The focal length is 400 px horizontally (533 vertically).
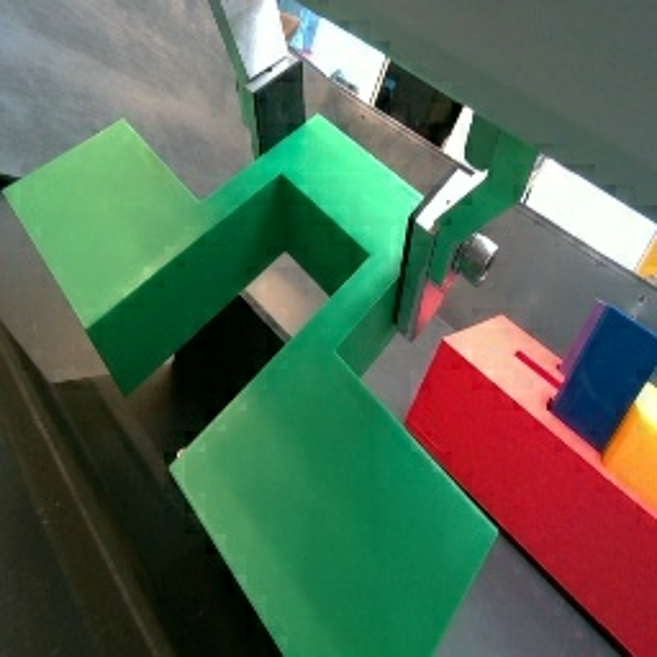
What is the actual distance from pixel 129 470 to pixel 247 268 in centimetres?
6.7

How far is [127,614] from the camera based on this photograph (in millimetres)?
69

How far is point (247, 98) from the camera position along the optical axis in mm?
141

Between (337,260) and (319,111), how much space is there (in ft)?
1.582

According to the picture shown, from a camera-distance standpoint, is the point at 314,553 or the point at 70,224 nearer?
the point at 314,553

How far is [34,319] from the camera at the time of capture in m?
0.170

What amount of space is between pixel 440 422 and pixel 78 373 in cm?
19.1

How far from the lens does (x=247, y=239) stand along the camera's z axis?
14.6 centimetres

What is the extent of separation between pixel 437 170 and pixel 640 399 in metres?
0.377

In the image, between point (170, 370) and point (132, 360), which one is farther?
point (170, 370)

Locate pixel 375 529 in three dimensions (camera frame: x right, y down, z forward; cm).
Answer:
(1.2, 3.4, 9.1)

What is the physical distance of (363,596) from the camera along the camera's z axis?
0.084 meters

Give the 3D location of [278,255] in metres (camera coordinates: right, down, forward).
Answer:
(-0.017, -0.022, 0.163)

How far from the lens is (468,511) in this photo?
0.093m

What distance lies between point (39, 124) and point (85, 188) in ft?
0.518

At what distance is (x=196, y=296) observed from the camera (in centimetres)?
13.9

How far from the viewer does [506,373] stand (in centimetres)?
25.2

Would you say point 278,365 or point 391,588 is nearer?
point 391,588

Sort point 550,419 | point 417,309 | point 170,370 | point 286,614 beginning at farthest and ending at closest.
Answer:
point 550,419 > point 170,370 > point 417,309 > point 286,614

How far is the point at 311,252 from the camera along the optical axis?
0.494 feet

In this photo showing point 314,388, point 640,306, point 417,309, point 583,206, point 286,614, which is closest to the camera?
point 286,614

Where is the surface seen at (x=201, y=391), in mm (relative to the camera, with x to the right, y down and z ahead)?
(-52, 21, 174)

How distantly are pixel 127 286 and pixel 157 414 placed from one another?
0.050 meters
